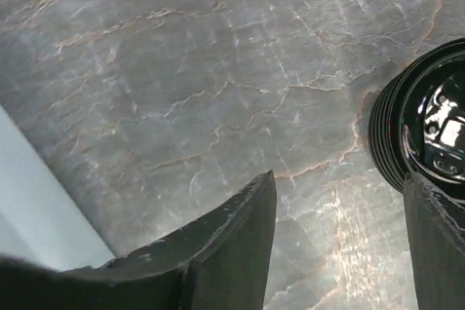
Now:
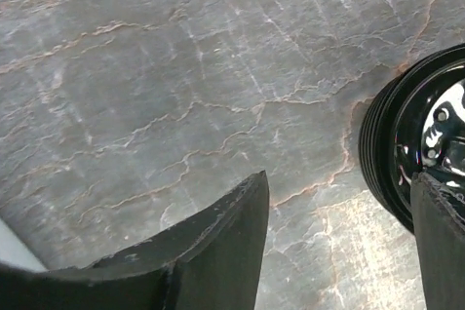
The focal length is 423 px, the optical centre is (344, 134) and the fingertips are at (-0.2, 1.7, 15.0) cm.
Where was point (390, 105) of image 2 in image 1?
[396, 95]
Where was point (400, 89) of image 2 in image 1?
[405, 79]
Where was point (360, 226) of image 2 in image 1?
[364, 200]
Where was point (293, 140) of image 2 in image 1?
[311, 121]
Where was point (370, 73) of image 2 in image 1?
[381, 68]
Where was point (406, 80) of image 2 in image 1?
[410, 71]
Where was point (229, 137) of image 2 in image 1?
[256, 115]
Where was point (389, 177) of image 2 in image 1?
[393, 158]
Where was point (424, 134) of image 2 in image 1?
[425, 116]
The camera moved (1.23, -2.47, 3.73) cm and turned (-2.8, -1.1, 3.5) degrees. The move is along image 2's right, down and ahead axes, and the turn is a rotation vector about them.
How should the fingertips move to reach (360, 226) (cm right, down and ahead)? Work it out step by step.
In image 1: (364, 200)
Lens distortion: small
Corrected for the turn = (364, 200) rotated by (2.8, 1.1, -3.5) degrees = (375, 177)
Shift in y = 177 − 226 = -49 px
Pixels from centre = 177 − 134 = 43 px
Depth = (focal length × move down − pixels from centre × move ahead) / shift = (423 × (-2.47) − 43 × 3.73) / (-49) = (-1044.81 − 160.39) / (-49) = -1205.2 / (-49) = 24.6 cm
Right of the camera = (x − centre x) × depth / focal length = (360 − 344) × 24.6 / 423 = 0.9 cm
Down from the camera = (y − centre y) × depth / focal length = (226 − 134) × 24.6 / 423 = 5.4 cm
From the fingertips = (right, down, depth) − fingertips = (0.9, 5.4, 24.6) − (-0.2, 1.7, 15.0) = (1.1, 3.7, 9.6) cm
Between the fingers? no
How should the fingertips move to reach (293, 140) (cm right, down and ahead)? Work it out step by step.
In image 1: (311, 121)
Lens distortion: small
Corrected for the turn = (311, 121) rotated by (2.8, 1.1, -3.5) degrees = (318, 102)
Shift in y = 102 − 140 = -38 px
Pixels from centre = 102 − 134 = -32 px
Depth = (focal length × move down − pixels from centre × move ahead) / shift = (423 × (-2.47) − (-32) × 3.73) / (-38) = (-1044.81 − (-119.36)) / (-38) = -925.45 / (-38) = 24.4 cm
Right of the camera = (x − centre x) × depth / focal length = (293 − 344) × 24.4 / 423 = -2.9 cm
Down from the camera = (y − centre y) × depth / focal length = (140 − 134) × 24.4 / 423 = 0.3 cm
From the fingertips = (right, down, depth) − fingertips = (-2.9, 0.3, 24.4) − (-0.2, 1.7, 15.0) = (-2.7, -1.4, 9.4) cm
Between the fingers? no
